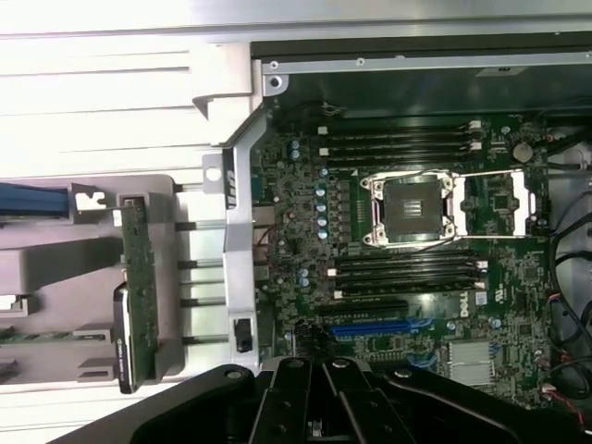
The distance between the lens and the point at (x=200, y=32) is 36.9 centimeters.
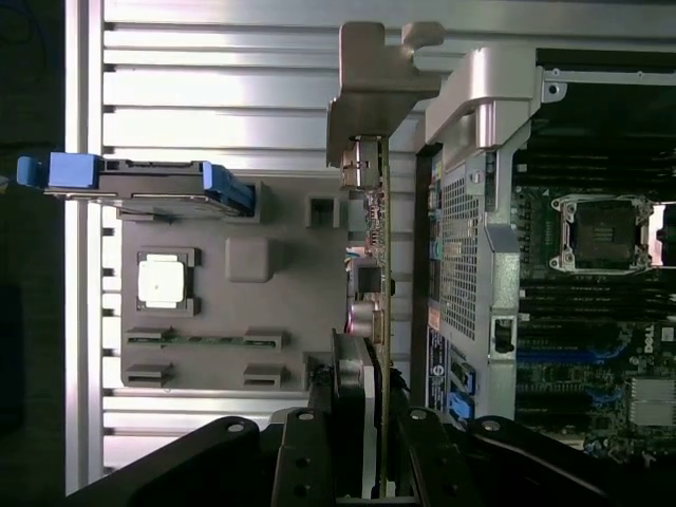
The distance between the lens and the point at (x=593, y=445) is 39.6 centimeters.
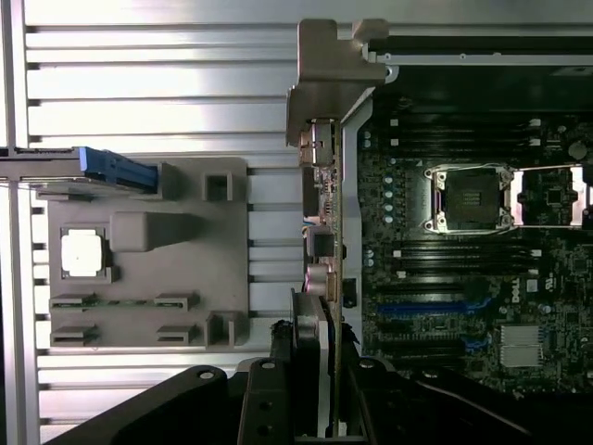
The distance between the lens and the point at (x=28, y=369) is 40.8 centimeters.
